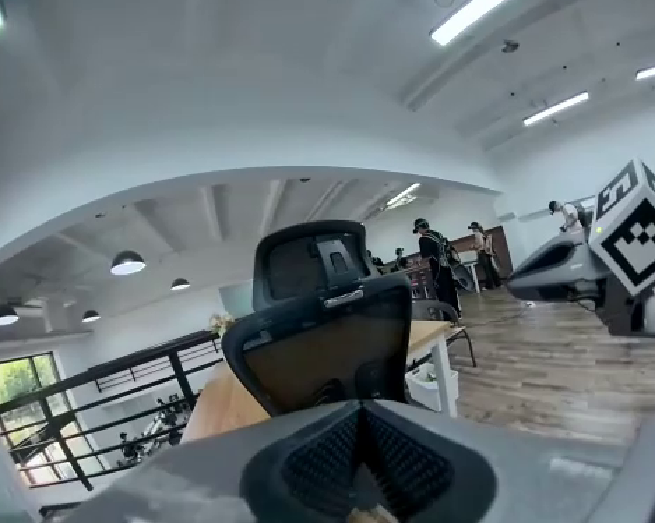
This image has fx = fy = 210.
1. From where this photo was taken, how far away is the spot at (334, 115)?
roughly 2.17 m
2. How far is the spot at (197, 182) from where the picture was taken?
roughly 1.60 m
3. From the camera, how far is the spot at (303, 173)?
roughly 2.00 m
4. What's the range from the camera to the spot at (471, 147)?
roughly 3.44 m
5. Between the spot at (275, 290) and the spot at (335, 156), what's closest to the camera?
the spot at (275, 290)
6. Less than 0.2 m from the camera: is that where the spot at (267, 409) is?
nope
